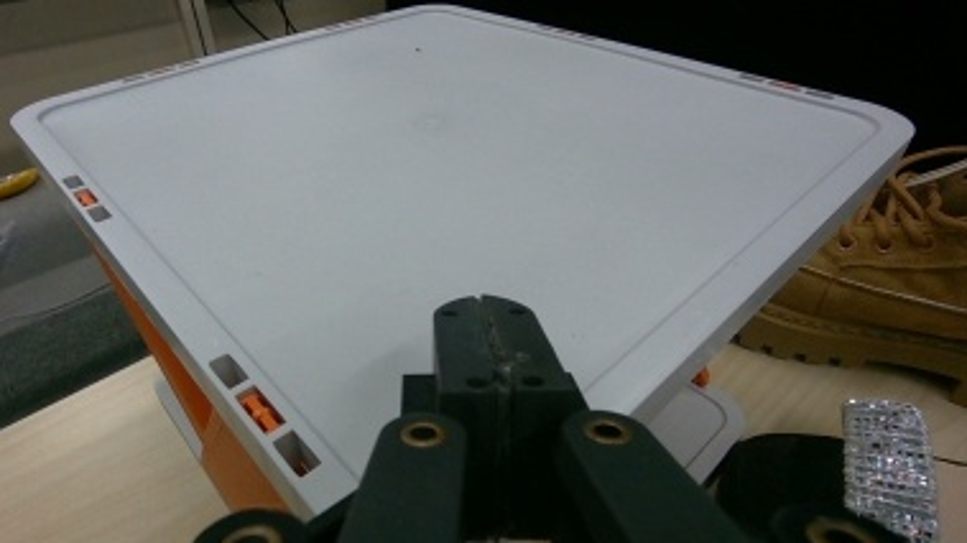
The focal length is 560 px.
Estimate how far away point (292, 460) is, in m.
0.092
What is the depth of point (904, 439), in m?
0.246
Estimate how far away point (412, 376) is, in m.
0.090
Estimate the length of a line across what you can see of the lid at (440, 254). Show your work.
Actual size ≈ 19.3 cm
Opposite edges: (130, 285), (848, 214)
Apparent size = √((848 − 130)² + (285 − 214)²) = 722 px
